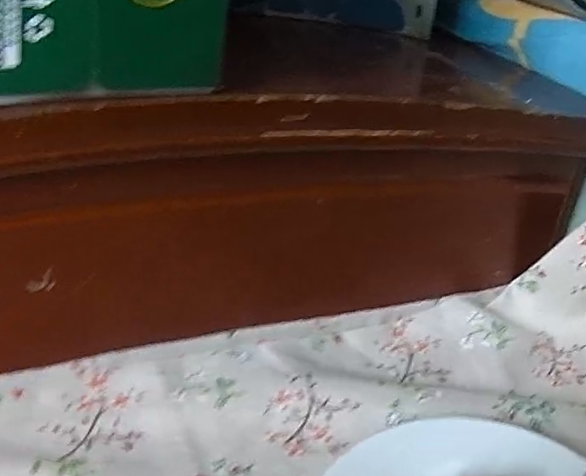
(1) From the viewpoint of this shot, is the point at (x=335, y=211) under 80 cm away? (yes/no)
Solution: Yes
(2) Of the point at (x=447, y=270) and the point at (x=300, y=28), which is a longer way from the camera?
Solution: The point at (x=300, y=28)
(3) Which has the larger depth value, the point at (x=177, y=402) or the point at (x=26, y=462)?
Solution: The point at (x=177, y=402)
